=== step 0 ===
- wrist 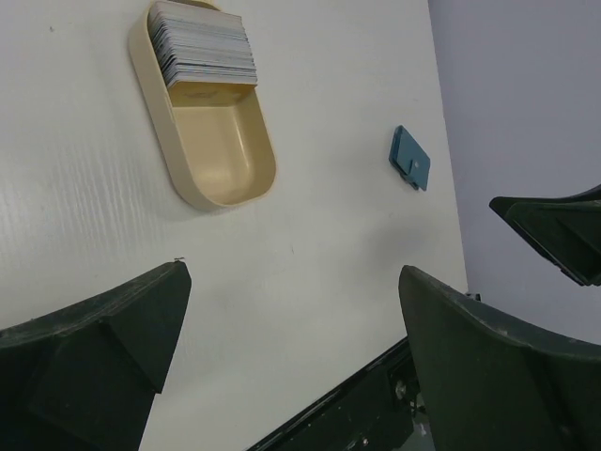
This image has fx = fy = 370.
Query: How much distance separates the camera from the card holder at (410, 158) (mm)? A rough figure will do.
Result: 652
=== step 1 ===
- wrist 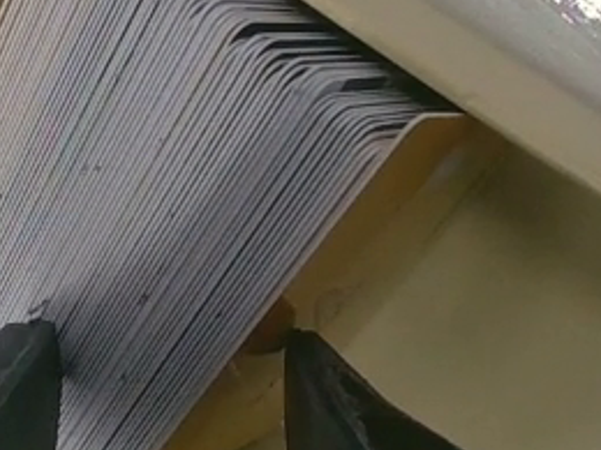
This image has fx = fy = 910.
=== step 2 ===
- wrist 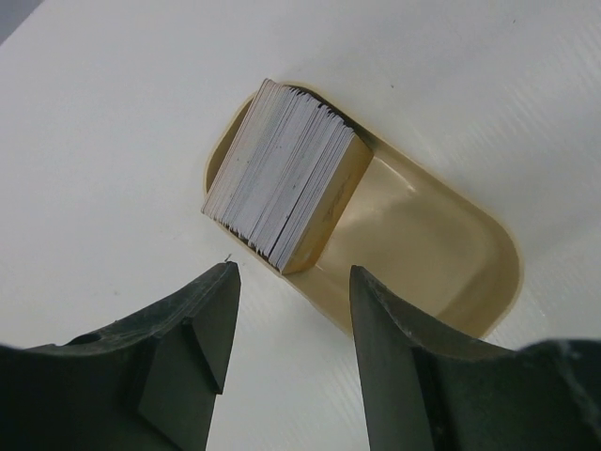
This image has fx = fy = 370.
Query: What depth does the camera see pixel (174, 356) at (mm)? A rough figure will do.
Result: 77
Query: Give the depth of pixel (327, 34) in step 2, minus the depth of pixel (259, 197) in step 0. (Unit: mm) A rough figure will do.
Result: -116
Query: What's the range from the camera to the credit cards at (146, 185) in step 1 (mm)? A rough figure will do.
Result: 128
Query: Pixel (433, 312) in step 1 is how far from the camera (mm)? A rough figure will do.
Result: 176
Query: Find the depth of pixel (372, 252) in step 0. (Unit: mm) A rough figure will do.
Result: 567
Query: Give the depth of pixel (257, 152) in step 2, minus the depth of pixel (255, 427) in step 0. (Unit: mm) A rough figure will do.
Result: -184
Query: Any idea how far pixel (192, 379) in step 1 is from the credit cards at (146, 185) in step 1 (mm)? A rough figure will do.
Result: 30
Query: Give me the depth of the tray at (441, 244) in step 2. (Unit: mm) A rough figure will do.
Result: 232
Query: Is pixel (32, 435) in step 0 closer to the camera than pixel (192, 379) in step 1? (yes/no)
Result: yes
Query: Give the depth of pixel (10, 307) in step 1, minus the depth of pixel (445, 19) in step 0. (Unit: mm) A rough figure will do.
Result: -680
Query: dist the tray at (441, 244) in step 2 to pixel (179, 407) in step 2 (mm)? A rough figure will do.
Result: 193
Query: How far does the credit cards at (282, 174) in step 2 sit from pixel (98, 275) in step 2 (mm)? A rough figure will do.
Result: 207
